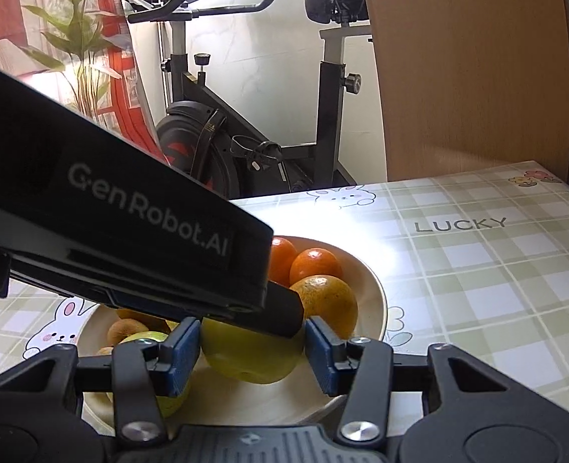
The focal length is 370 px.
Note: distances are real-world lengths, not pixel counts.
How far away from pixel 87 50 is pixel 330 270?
1.115m

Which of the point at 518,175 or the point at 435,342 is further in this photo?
the point at 518,175

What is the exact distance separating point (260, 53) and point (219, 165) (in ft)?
1.518

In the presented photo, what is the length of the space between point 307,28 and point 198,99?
44.3 cm

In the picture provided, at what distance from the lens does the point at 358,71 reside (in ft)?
3.566

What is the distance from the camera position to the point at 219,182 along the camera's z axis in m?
1.252

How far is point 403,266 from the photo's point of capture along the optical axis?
27.2cm

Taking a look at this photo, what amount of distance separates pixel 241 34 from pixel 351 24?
0.599m

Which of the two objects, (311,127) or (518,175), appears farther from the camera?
(311,127)

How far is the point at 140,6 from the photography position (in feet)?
3.259

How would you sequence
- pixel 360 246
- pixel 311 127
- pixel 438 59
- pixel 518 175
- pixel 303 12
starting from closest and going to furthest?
pixel 360 246 < pixel 518 175 < pixel 438 59 < pixel 303 12 < pixel 311 127

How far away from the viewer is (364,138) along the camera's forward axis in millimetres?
1210

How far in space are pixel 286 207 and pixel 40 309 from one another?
10.98 inches

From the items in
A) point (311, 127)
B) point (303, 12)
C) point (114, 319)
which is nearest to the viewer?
point (114, 319)

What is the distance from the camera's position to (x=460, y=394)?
2.58 inches

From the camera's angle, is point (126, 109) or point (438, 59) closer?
point (438, 59)

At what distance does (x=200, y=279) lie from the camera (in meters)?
0.072

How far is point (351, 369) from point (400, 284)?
172mm

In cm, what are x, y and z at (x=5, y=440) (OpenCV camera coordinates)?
(-4.7, 3.6, 4.3)

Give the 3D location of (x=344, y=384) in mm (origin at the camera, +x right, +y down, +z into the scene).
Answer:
(17, 41, 94)

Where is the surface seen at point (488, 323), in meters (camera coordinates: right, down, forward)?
(0.125, 0.055, 0.198)

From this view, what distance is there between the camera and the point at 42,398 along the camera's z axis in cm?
5.7

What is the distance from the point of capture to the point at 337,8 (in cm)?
74.2
